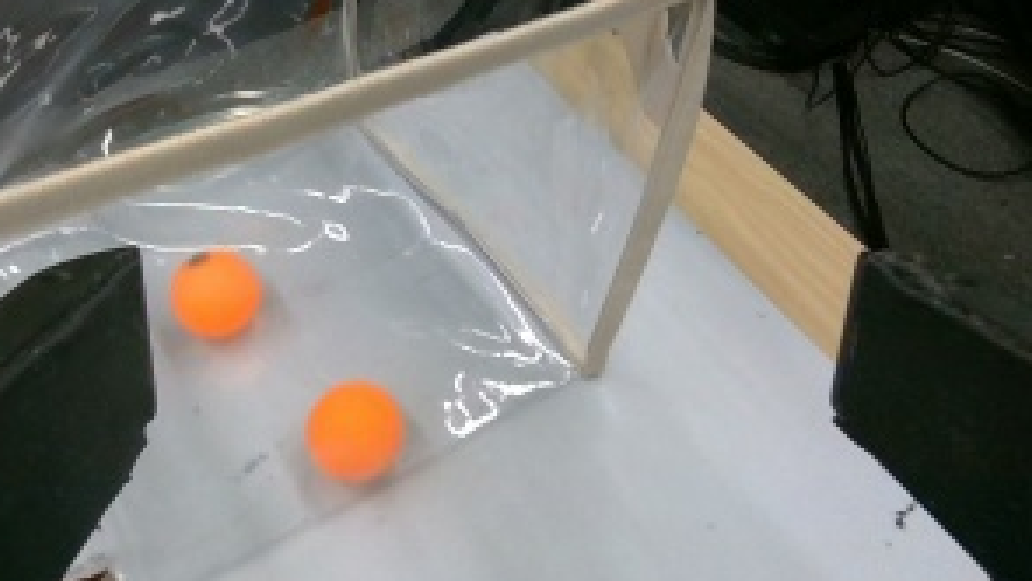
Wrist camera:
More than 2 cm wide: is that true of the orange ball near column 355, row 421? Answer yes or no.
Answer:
Yes.
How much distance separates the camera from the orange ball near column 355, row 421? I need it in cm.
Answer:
30.1 cm.
